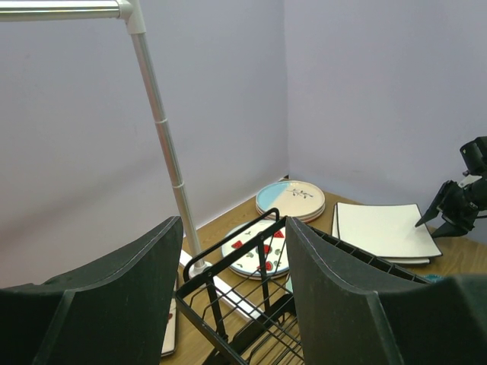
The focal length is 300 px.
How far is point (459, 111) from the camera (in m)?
0.689
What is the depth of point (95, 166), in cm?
63.4
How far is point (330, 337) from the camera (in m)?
0.072
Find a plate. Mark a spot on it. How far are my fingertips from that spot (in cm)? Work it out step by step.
Where the fingertips would meet: pixel (232, 223), depth ≈ 14.9 cm
Plate: pixel (298, 199), depth ≈ 90.5 cm
Forward = object depth − fingertip depth = 90.5 − 14.9 = 75.6 cm
Right of the fingertips ≈ 16.8 cm
Down from the fingertips ≈ 2.2 cm
Straight-line distance = √(forward² + right² + down²) = √(75.6² + 16.8² + 2.2²) = 77.5 cm
